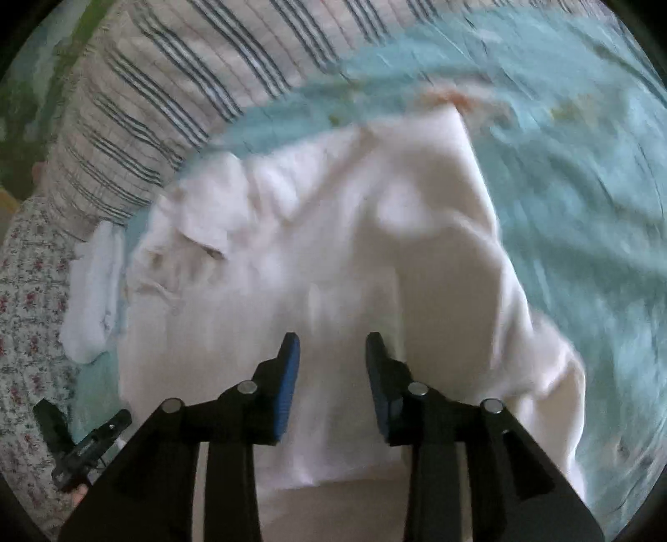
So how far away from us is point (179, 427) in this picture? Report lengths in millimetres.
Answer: Looks like 56 millimetres.
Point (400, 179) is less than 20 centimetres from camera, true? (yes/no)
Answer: yes
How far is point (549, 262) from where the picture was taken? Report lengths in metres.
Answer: Looks like 0.092 metres.
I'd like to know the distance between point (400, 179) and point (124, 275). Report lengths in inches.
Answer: 21.7 inches
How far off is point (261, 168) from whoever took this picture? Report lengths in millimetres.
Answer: It's about 205 millimetres away.
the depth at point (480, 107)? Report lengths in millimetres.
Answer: Its depth is about 145 millimetres.
